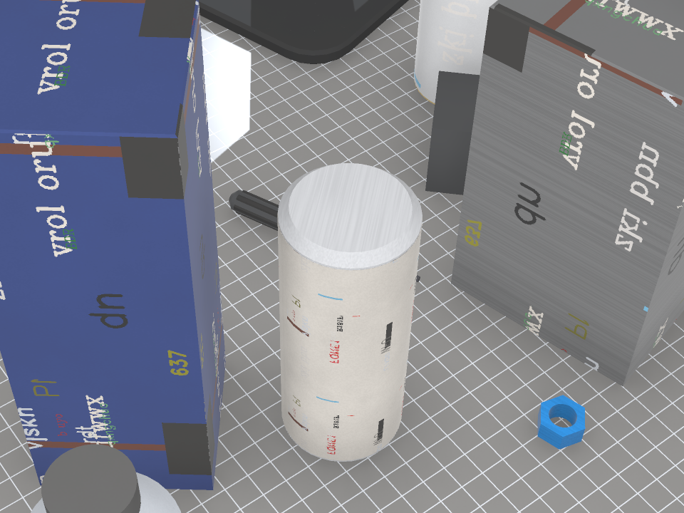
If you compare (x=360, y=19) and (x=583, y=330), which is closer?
(x=583, y=330)

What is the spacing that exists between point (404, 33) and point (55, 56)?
0.367m

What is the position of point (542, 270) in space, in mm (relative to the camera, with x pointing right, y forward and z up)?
(89, 555, -6)

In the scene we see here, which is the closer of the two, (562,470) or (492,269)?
(562,470)

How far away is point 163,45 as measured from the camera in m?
0.402

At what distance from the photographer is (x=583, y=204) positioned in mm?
513

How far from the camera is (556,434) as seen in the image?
538 mm

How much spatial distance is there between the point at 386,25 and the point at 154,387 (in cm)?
34.0

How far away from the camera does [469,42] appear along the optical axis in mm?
647

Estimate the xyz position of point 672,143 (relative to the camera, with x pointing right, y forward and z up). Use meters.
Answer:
(0.123, 0.463, 0.042)

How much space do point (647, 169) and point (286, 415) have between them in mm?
182

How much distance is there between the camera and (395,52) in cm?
72.2

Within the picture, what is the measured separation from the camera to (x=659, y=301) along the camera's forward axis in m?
0.537

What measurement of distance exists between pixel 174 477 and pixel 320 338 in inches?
3.86

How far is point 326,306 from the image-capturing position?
1.497ft

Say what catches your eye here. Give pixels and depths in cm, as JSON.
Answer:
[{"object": "can", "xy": [345, 307], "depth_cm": 45.5}]

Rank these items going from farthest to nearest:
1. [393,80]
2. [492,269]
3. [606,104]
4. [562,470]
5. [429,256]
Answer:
[393,80]
[429,256]
[492,269]
[562,470]
[606,104]

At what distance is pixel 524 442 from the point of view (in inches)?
21.51
